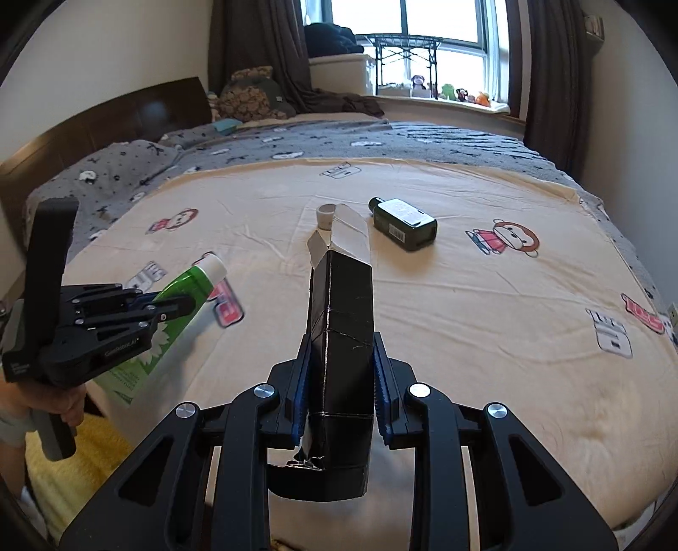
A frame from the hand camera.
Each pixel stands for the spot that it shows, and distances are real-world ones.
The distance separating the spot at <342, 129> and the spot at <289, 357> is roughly 37 in.
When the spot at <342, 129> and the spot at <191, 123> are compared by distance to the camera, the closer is the spot at <342, 129>.
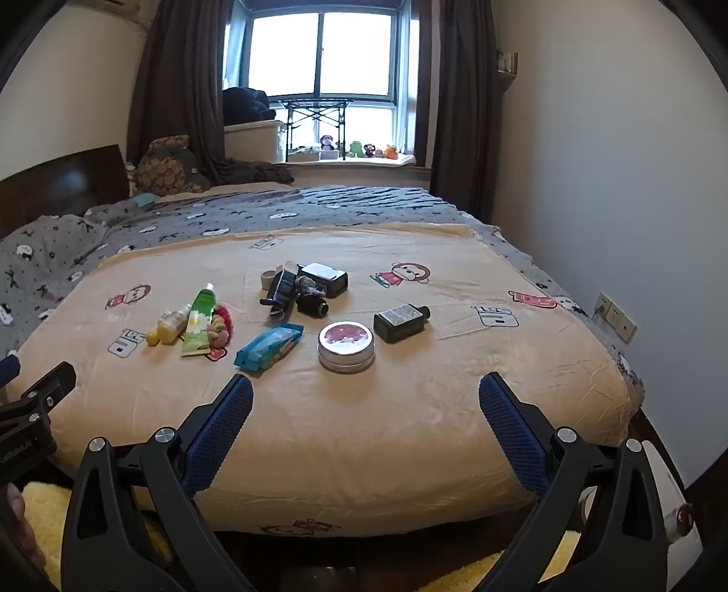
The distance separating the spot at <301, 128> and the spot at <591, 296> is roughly 96 in.
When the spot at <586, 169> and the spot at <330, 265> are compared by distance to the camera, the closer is the spot at <330, 265>.
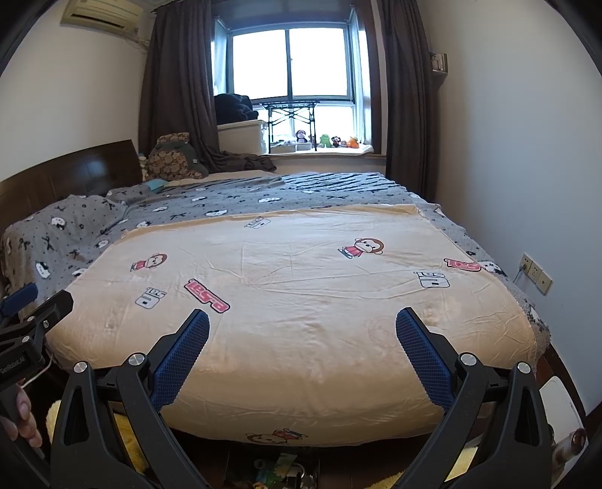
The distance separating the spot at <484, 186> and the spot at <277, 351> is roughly 63 in.
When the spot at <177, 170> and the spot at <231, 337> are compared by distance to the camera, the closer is the spot at <231, 337>.
